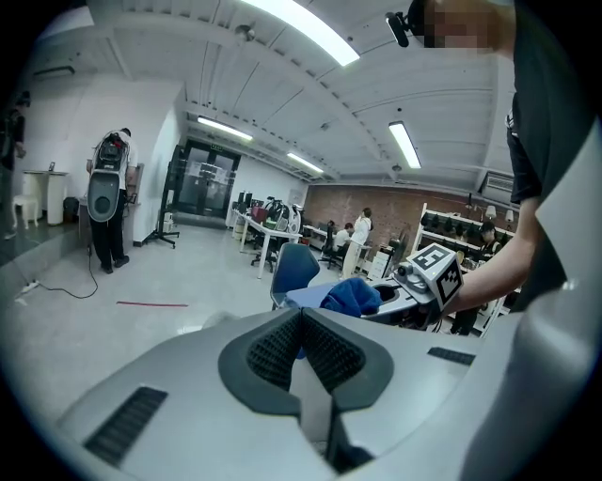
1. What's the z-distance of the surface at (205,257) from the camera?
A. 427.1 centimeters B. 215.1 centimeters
B
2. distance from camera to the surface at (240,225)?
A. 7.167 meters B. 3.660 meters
B
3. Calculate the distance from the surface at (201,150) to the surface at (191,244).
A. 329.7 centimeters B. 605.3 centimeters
A
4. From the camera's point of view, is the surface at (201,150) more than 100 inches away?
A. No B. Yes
B
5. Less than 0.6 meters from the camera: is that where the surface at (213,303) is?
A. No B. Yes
A
